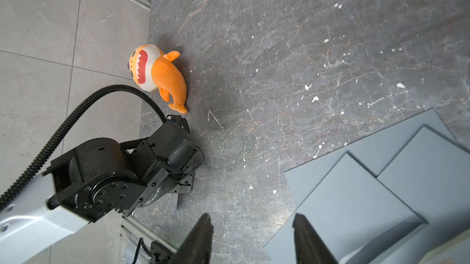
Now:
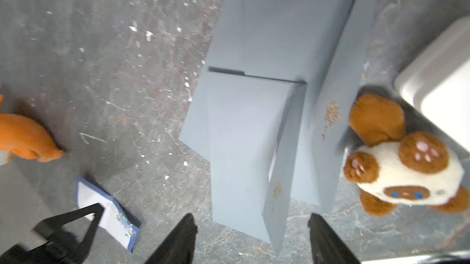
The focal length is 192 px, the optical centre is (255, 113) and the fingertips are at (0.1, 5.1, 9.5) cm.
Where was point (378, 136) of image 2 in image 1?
out of view
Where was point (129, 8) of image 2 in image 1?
[314, 75]
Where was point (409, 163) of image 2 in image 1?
out of view
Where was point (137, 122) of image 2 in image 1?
[259, 138]
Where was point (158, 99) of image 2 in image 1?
[289, 138]
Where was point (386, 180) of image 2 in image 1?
out of view
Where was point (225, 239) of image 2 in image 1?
out of view
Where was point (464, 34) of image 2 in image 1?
out of view
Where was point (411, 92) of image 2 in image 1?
out of view
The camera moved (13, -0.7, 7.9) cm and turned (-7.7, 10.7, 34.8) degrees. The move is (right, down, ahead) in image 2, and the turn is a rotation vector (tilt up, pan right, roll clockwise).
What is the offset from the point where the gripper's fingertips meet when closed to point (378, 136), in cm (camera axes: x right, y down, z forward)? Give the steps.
In image 1: out of view, so can't triangulate
Estimated depth ~ 16.6 cm
Right of the camera = (x - centre x) * depth / focal length = (378 - 255) * 16.6 / 192 = 10.6 cm
Down from the camera = (y - centre y) * depth / focal length = (136 - 113) * 16.6 / 192 = 2.0 cm
Offset = (right, down, depth) - fingertips = (10.6, 2.0, 16.6) - (0.1, 5.1, 9.5) = (10.5, -3.1, 7.1) cm
Is that point where the fingertips would close? no
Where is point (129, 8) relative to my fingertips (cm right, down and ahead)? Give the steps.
In image 1: (314, 75)
Lens distortion: small
With the camera's turn undone = (314, 75) rotated by (7.7, -10.7, -34.8) degrees = (240, 33)
Shift in x = 240 - 129 = 111 px
Pixels from centre = 240 - 255 = -15 px
Depth = (focal length * move right - pixels from centre * move ahead) / shift = (192 * 13 - (-15) * 7.9) / 111 = (2496 - (-118.5)) / 111 = 2614.5 / 111 = 23.6 cm
Right of the camera ~ -15.5 cm
Down from the camera ~ -12.1 cm
Offset = (right, down, depth) - fingertips = (-15.5, -12.1, 23.6) - (0.1, 5.1, 9.5) = (-15.6, -17.2, 14.1) cm
Is that point where the fingertips would close? no
